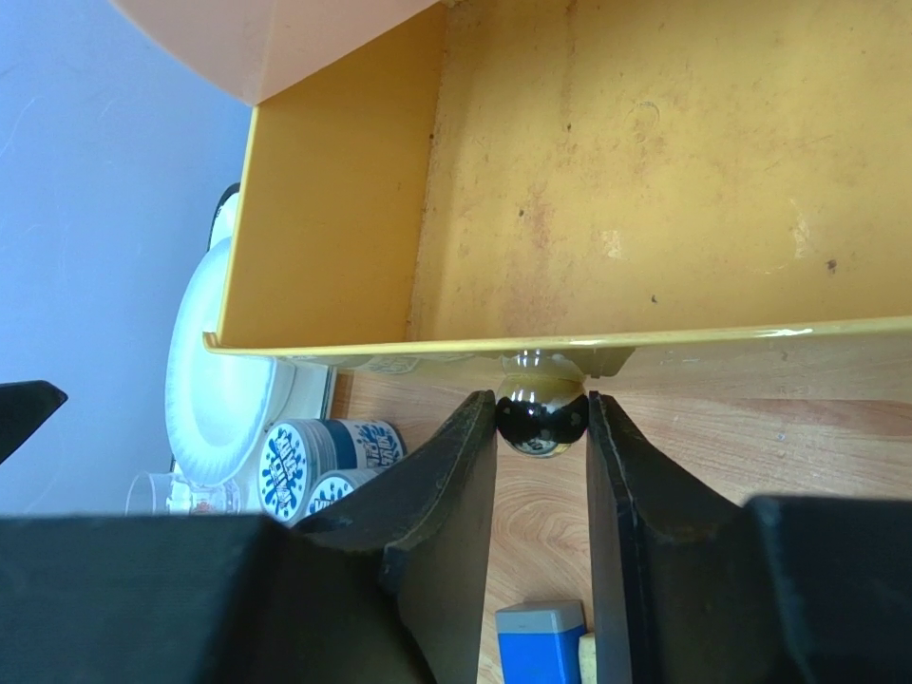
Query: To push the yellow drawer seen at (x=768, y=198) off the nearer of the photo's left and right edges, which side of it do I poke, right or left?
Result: left
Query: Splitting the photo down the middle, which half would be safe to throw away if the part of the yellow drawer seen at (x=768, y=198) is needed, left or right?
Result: left
